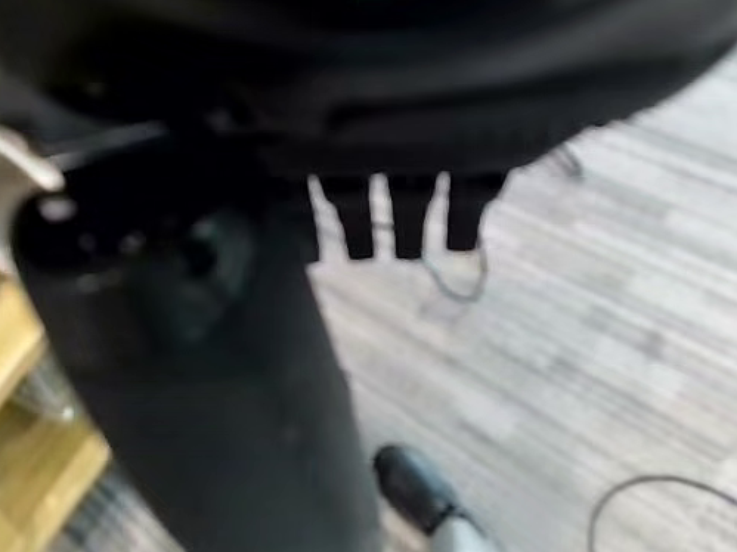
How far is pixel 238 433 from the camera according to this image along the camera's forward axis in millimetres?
87

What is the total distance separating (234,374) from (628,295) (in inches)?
23.21

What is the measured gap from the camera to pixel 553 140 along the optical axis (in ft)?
0.22

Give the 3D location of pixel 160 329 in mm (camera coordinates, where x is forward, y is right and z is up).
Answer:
(72, -32, -8)

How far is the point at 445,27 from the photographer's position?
0.05 m

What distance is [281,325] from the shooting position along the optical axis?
85mm

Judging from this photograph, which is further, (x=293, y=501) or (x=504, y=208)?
(x=504, y=208)

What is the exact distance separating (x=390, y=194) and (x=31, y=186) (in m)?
0.43

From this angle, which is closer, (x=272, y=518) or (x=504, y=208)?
(x=272, y=518)

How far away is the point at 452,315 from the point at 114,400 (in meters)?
0.55

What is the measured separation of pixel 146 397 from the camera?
79 mm

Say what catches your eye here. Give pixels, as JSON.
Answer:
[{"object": "striped grey floor", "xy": [671, 338]}]

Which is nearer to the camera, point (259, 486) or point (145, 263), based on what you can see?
point (145, 263)

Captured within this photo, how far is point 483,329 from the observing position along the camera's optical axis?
0.58 meters

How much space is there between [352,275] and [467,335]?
0.627 ft

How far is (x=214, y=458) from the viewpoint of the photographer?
0.09 m

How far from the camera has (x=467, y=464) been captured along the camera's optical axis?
1.769 ft

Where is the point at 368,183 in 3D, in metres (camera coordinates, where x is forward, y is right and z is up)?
(0.098, 0.000, 0.020)
